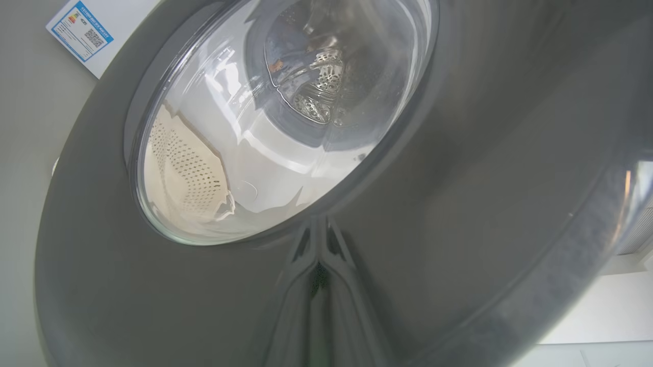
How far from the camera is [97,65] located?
45.4 centimetres

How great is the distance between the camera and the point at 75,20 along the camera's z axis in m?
0.389
